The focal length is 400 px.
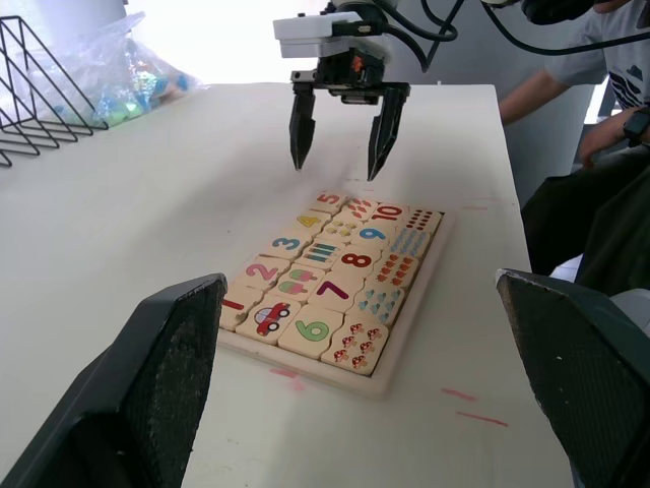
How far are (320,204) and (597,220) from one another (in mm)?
751

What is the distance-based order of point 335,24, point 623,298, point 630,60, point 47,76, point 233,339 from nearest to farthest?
1. point 233,339
2. point 335,24
3. point 623,298
4. point 47,76
5. point 630,60

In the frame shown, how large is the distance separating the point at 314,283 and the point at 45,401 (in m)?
0.16

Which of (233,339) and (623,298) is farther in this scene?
(623,298)

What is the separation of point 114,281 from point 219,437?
0.515ft

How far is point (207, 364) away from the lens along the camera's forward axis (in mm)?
89

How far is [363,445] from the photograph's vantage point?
0.17 meters

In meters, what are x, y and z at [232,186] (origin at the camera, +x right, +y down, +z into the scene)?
(-0.095, -0.058, 0.412)

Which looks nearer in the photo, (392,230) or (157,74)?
(392,230)

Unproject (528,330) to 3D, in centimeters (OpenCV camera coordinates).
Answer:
(4.6, 2.0, 8.9)

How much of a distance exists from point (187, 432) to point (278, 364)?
14.1 centimetres

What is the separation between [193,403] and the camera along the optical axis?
0.259ft

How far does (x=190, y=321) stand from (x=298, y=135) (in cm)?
34.2

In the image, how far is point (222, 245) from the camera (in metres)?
0.32

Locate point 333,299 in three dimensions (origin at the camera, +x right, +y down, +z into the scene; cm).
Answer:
(0.6, 3.5, 25.1)

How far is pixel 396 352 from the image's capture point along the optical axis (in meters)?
0.22

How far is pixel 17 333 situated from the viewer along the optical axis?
0.792 feet

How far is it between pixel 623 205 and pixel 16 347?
981 mm

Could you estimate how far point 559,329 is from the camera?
3.03 inches

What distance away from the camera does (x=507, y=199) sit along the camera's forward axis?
0.36m

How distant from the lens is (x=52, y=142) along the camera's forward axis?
57.4cm

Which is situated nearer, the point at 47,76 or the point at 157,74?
the point at 47,76

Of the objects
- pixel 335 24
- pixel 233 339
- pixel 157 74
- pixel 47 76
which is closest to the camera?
pixel 233 339
